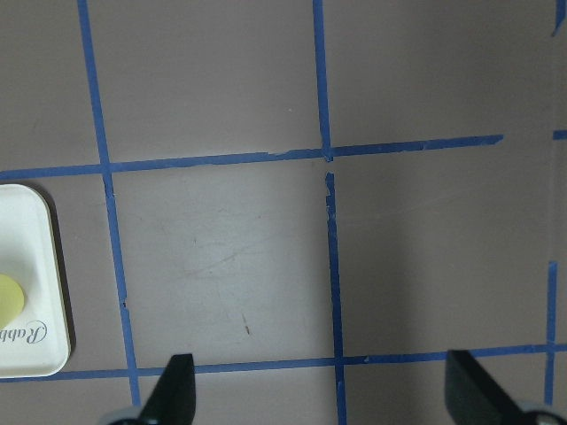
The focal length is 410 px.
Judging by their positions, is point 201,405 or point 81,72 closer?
point 81,72

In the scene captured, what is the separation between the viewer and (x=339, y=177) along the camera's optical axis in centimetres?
44.2

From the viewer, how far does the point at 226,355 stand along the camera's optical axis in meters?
0.477

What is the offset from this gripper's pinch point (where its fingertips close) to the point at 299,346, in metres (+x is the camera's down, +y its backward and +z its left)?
(0.095, -0.314, -0.004)

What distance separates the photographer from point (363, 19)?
41.6 cm

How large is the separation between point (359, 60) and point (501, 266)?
27.3 cm

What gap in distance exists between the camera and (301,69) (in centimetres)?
42.5

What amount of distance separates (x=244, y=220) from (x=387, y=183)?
0.160 metres

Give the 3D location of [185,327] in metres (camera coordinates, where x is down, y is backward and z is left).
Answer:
(0.130, -0.473, 0.115)

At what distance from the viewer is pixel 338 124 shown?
0.433 metres

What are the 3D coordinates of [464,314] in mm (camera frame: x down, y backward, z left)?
(114, -464, -202)

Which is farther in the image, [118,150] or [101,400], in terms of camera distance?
[101,400]

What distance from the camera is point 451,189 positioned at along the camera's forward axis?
1.449 feet

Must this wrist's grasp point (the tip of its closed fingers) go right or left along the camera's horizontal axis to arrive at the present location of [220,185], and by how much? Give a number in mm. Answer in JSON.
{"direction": "left", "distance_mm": 84}

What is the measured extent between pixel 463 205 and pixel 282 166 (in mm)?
201

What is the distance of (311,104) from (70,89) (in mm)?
254

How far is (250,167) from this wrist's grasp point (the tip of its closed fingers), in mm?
306

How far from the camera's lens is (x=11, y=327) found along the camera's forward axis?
1.549ft

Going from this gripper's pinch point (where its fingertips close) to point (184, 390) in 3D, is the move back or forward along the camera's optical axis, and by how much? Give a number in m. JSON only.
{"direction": "back", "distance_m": 0.029}

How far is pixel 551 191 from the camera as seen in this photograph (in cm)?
44.0

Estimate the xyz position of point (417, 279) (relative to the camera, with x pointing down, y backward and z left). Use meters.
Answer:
(0.073, -0.458, -0.147)

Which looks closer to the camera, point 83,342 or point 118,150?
point 118,150

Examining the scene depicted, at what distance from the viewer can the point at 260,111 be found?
0.432 m

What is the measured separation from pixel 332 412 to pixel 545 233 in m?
0.315

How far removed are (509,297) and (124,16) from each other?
51.2 centimetres
